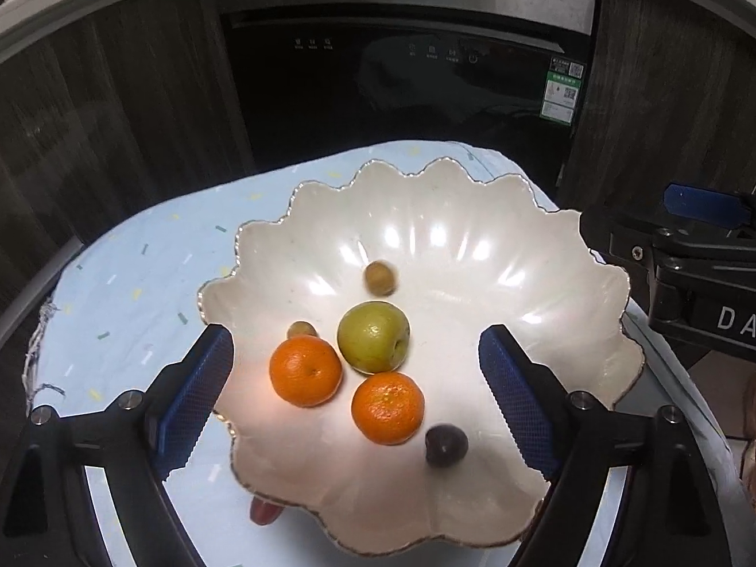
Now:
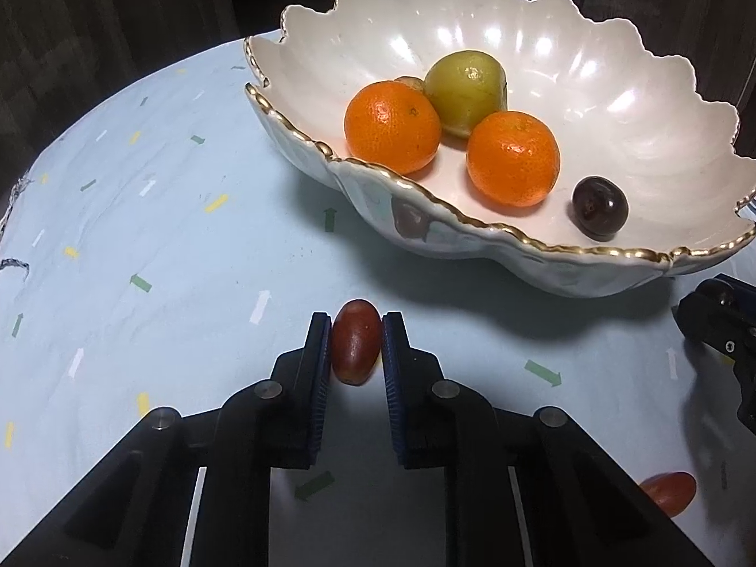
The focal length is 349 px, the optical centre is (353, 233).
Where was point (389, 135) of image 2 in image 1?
[295, 388]
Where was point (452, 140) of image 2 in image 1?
[359, 369]
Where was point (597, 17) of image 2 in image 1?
[586, 146]
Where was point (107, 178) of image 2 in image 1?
[117, 333]
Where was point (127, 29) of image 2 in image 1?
[138, 129]
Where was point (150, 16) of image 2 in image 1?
[160, 116]
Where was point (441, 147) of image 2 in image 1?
[351, 372]
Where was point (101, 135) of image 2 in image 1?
[111, 278]
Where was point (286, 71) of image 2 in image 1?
[236, 301]
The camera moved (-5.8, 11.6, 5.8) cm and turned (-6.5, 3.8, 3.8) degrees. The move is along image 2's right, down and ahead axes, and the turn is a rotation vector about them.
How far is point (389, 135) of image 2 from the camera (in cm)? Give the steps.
Same point in image 1: (295, 388)
Lens distortion: too large to triangulate
Depth: about 14.4 cm
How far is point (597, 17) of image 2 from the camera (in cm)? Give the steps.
Same point in image 1: (586, 146)
Lens distortion: too large to triangulate
Depth: about 31.5 cm
